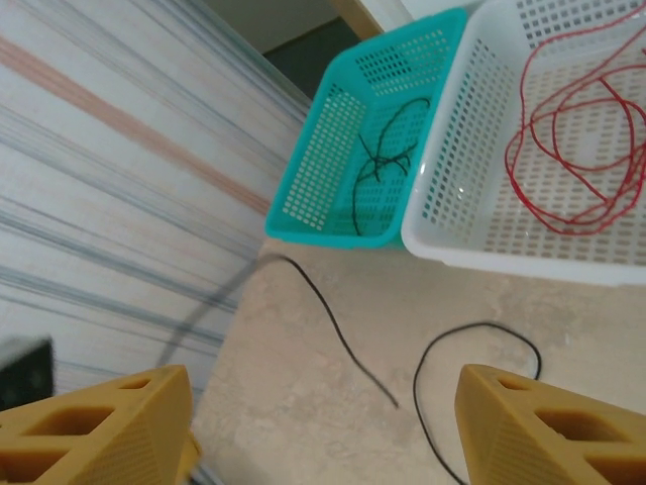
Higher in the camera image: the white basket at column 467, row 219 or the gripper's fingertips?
In the camera image, the white basket at column 467, row 219 appears higher than the gripper's fingertips.
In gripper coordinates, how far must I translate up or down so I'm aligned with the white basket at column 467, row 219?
Move the gripper 11.8 centimeters down.
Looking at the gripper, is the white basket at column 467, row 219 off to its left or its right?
Right, judging by the image.
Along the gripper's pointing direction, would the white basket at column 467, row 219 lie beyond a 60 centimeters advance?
no
